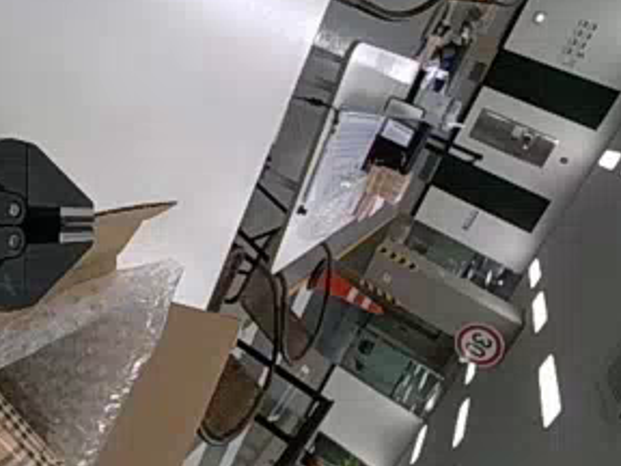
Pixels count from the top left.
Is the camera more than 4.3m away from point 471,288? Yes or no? Yes
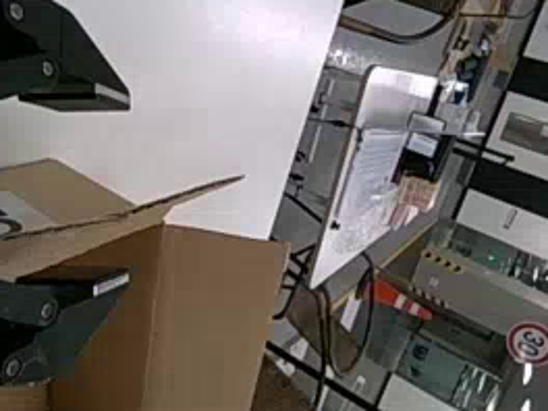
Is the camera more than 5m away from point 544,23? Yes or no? Yes
